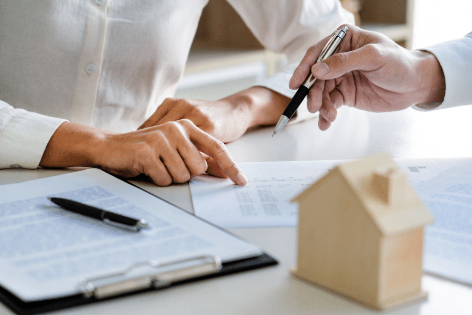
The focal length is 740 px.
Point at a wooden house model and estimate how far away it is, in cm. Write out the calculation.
Pixel: (363, 233)
Edge pixels: (344, 164), (383, 308)
Size in the image = √((383 - 344)² + (308 - 164)²) = 149 px
Actual size ≈ 11.5 cm
Depth = focal length · actual size / size in the image = 740 · 11.5 / 149 = 57.1 cm
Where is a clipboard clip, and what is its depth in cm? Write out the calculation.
Pixel: (149, 276)
Edge pixels: (80, 290), (221, 261)
Size in the image = √((221 - 80)² + (290 - 261)²) = 144 px
Actual size ≈ 11.3 cm
Depth = focal length · actual size / size in the image = 740 · 11.3 / 144 = 58.1 cm
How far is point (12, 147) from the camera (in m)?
0.83
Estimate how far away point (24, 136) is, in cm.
84.3
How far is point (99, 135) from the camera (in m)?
0.85
